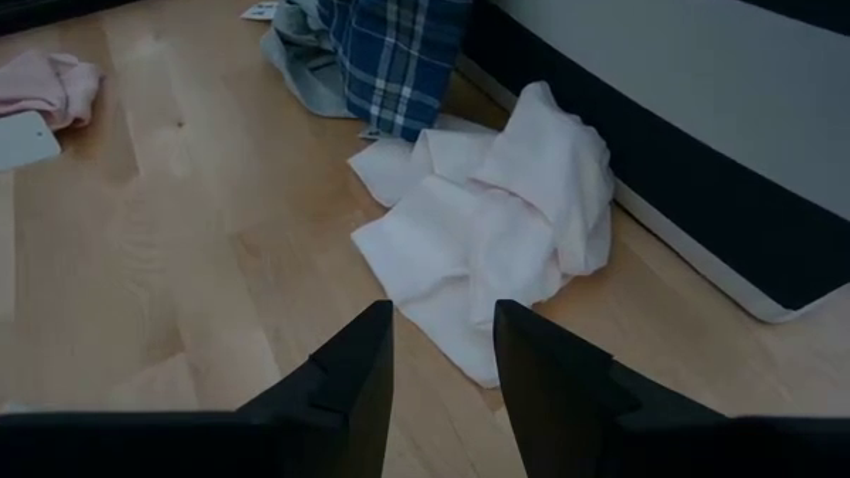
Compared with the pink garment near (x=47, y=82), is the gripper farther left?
Nope.
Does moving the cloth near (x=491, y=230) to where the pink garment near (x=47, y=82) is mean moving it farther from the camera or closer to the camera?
farther
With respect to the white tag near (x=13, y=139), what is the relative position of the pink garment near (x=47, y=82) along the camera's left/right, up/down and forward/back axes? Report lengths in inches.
right by 0.1, then up by 2.1, then forward by 1.2
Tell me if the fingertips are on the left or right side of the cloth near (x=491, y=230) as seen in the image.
left
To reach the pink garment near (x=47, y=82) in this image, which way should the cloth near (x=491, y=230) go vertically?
up
